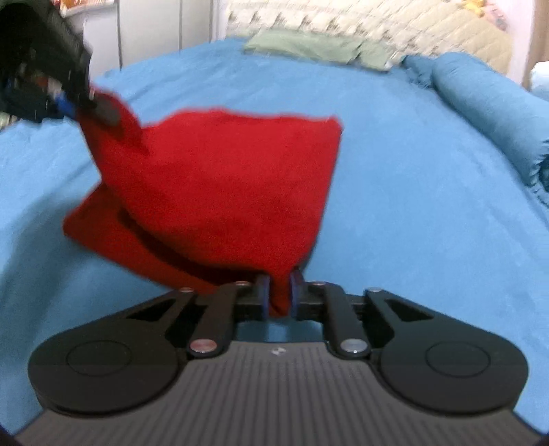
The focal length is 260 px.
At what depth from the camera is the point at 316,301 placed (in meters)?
0.09

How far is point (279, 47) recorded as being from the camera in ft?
3.01

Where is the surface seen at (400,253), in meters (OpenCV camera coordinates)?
(0.096, 0.031, 0.180)

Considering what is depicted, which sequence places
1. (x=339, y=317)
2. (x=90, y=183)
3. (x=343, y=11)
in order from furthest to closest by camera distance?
(x=343, y=11) > (x=90, y=183) > (x=339, y=317)

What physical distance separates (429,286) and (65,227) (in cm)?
28.8

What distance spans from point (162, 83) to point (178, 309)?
0.59 metres

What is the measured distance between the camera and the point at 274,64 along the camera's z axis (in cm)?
73.3

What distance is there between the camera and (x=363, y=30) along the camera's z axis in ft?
3.45

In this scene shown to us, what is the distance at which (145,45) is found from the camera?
89.4 cm

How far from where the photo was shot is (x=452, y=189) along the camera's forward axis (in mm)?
249

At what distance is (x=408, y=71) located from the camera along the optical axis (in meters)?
0.99

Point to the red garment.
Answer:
[223,185]

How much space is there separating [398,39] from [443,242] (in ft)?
4.47

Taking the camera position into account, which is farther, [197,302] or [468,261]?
[468,261]

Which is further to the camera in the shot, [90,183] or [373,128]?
[373,128]

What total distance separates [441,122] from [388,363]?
1.892ft

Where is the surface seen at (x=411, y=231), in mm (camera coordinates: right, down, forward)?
(115, 14, 197)

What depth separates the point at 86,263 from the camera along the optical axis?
5.77 inches
